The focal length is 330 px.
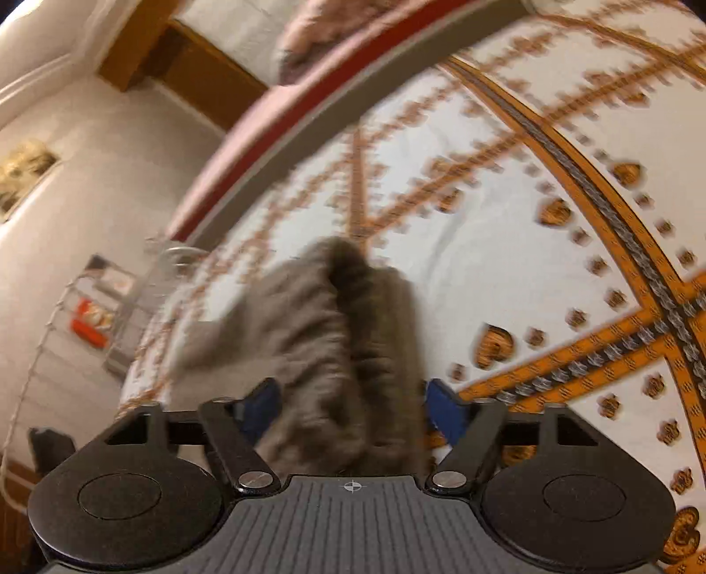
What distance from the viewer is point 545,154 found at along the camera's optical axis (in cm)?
21.4

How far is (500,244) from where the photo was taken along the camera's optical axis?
0.21 m

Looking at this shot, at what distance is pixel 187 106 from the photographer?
330.5 centimetres

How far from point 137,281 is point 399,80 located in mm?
2462

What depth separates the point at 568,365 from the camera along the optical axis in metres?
0.14

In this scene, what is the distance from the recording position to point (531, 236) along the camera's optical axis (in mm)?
195

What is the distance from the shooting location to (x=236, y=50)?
101.94 inches

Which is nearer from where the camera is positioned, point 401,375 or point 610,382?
point 610,382

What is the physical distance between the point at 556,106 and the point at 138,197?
3.75 meters

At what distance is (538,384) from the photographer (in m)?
0.15

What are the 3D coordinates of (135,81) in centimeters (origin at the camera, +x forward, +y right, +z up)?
(280.4, -282.0, 292.8)

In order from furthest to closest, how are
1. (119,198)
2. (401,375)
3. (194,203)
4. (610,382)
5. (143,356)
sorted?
(119,198)
(194,203)
(143,356)
(401,375)
(610,382)

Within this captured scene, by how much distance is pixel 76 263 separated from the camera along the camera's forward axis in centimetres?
205.8

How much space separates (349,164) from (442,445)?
1.338 feet

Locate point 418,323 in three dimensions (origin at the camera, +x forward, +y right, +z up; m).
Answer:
(0.230, 0.046, -0.011)

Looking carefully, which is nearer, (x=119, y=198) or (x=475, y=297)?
(x=475, y=297)

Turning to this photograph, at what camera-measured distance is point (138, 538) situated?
0.114 ft

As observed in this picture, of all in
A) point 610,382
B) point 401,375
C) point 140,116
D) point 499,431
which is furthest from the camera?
point 140,116

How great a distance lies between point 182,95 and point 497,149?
4323 mm

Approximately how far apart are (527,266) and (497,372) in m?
0.07

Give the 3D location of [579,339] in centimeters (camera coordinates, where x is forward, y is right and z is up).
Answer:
(14.6, 12.1, -1.7)

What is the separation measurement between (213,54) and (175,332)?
362.2 cm

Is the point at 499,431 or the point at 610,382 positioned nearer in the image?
the point at 499,431
